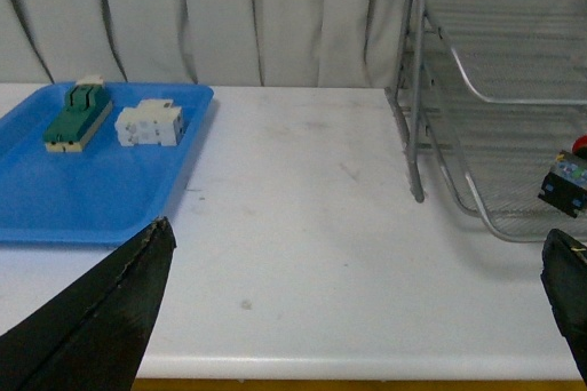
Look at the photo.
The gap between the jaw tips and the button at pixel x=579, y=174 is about 0.330 metres.
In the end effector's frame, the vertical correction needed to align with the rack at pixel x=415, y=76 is 0.136 metres down.
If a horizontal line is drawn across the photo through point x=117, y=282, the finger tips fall above it.
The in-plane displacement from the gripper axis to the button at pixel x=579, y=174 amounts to 0.206 metres right and 0.142 metres down.
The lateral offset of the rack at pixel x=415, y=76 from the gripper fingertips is 0.112 metres right.
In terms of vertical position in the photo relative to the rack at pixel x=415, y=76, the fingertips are further down.
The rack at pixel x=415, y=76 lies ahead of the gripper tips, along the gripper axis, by 0.399 metres.
